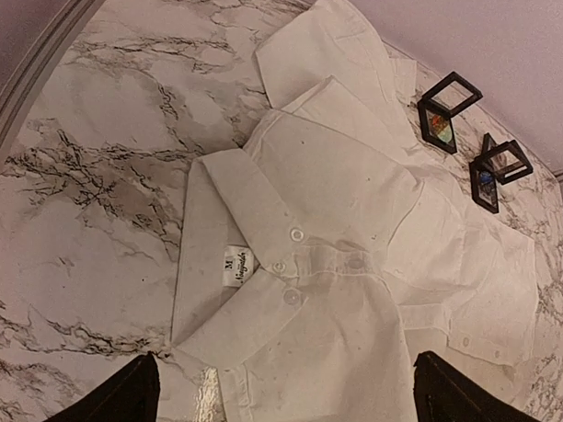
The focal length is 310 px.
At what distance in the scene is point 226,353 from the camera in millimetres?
219

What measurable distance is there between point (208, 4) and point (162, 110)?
0.176 m

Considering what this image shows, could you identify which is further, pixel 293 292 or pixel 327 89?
pixel 327 89

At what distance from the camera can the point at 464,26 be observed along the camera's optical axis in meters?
0.389

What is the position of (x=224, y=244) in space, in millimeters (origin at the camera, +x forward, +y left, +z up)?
(251, 46, -27)

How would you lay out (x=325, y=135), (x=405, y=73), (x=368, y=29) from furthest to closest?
1. (x=405, y=73)
2. (x=368, y=29)
3. (x=325, y=135)

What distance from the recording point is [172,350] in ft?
0.698

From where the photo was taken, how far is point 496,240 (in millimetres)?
401

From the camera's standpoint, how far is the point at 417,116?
16.07 inches

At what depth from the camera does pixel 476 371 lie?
31.8 cm

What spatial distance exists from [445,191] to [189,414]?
1.183 feet

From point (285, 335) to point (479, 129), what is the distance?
0.516 metres

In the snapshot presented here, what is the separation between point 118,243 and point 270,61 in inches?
9.67

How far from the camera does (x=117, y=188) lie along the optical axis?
22.9cm

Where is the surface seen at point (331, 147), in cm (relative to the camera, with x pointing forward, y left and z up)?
(27.9, -4.6, 5.8)

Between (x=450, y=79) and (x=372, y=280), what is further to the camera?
(x=450, y=79)

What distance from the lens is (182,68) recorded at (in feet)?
0.927

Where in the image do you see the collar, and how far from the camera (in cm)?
[224,263], 24.8 cm
